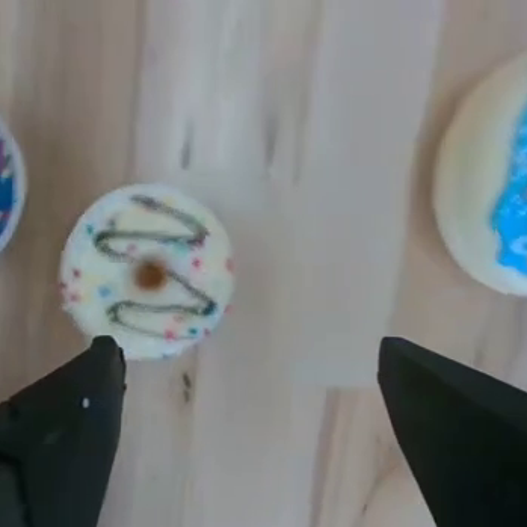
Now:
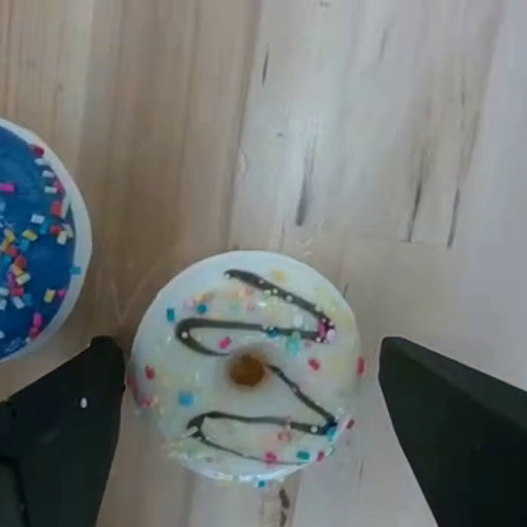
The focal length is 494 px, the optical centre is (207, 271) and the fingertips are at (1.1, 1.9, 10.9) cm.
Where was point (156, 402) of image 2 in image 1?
[82, 295]
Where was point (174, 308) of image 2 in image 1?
[92, 224]
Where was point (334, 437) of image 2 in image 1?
[215, 317]
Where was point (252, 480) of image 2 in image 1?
[158, 354]
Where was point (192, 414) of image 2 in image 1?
[110, 303]
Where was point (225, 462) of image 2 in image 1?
[137, 340]
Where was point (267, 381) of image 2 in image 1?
[163, 278]
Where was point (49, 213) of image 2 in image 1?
out of view
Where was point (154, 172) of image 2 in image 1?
[72, 127]
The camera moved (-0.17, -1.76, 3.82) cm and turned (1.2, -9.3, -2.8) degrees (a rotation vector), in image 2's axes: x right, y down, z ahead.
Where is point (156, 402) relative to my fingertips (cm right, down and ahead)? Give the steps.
In image 1: (82, 295)
Lens distortion: small
Corrected for the turn = (82, 295) rotated by (-1.2, 9.3, 2.8) degrees = (163, 301)
Shift in y = 301 − 402 = -101 px
Pixels from centre = 301 − 271 = 30 px
Depth = (focal length × move down − pixels from centre × move ahead) / shift = (494 × (-1.76) − 30 × 3.82) / (-101) = (-869.44 − 114.6) / (-101) = -984.04 / (-101) = 9.7 cm
Right of the camera = (x − centre x) × depth / focal length = (156 − 207) × 9.7 / 494 = -1.0 cm
Down from the camera = (y − centre y) × depth / focal length = (402 − 271) × 9.7 / 494 = 2.6 cm
From the fingertips = (right, down, depth) − fingertips = (-1.0, 2.6, 9.7) − (1.1, 1.9, 10.9) = (-2.1, 0.7, -1.2) cm
Between the fingers? maybe
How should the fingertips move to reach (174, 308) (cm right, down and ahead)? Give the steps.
In image 1: (92, 224)
Lens distortion: small
Corrected for the turn = (92, 224) rotated by (-1.2, 9.3, 2.8) degrees = (176, 232)
Shift in y = 232 − 308 = -76 px
Pixels from centre = 232 − 271 = -39 px
Depth = (focal length × move down − pixels from centre × move ahead) / shift = (494 × (-1.76) − (-39) × 3.82) / (-76) = (-869.44 − (-148.98)) / (-76) = -720.46 / (-76) = 9.5 cm
Right of the camera = (x − centre x) × depth / focal length = (174 − 207) × 9.5 / 494 = -0.6 cm
Down from the camera = (y − centre y) × depth / focal length = (308 − 271) × 9.5 / 494 = 0.7 cm
From the fingertips = (right, down, depth) − fingertips = (-0.6, 0.7, 9.5) − (1.1, 1.9, 10.9) = (-1.7, -1.2, -1.4) cm
Between the fingers? maybe
